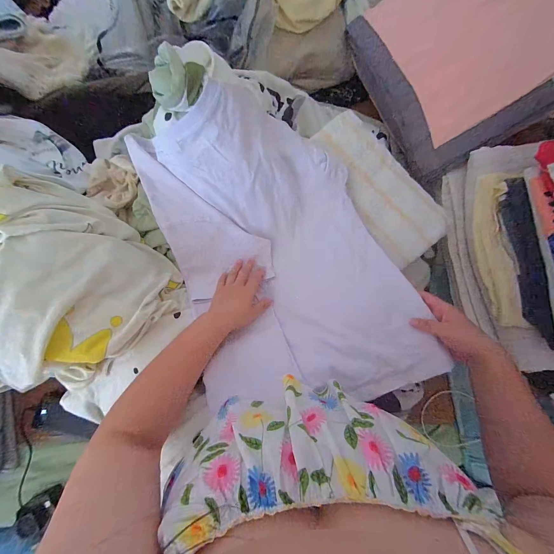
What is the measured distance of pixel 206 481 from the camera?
21.6cm

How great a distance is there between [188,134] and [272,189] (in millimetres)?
166

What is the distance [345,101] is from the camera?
68.6cm

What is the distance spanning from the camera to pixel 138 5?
577 mm

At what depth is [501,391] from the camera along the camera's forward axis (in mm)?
334

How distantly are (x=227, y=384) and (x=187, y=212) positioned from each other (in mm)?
309

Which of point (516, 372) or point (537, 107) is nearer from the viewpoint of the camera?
point (516, 372)

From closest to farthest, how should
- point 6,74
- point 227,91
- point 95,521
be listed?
point 95,521 → point 227,91 → point 6,74

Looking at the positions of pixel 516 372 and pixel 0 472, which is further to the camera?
pixel 0 472

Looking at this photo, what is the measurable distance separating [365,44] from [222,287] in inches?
26.30

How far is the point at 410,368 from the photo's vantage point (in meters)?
0.384

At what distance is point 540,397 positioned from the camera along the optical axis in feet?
1.744

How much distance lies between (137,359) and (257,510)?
0.293 meters

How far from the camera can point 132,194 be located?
0.486 meters

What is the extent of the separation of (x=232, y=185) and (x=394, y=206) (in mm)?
323

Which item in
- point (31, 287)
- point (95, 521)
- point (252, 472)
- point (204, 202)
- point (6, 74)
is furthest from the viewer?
point (6, 74)

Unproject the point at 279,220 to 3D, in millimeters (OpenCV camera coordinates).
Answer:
(5, -115, 500)

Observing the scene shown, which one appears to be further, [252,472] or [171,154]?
[171,154]

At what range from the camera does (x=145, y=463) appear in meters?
0.300

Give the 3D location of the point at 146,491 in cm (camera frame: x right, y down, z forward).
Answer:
(-15.0, 24.7, 28.5)

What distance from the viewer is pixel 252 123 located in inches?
16.62

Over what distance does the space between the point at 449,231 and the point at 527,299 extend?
18.9cm

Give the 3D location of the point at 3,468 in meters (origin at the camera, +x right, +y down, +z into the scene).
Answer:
(-0.590, 0.414, 0.534)
